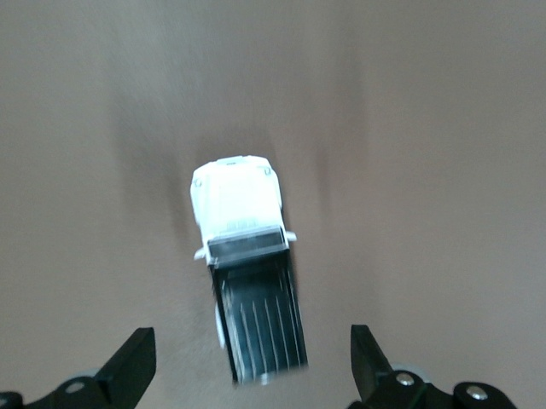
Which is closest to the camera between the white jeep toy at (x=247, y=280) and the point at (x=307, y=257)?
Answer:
The white jeep toy at (x=247, y=280)
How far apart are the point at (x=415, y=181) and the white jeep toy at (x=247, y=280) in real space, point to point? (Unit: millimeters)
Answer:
149 mm
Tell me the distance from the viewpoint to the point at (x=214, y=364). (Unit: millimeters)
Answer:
232 mm
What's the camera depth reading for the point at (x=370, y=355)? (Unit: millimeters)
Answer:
121 mm
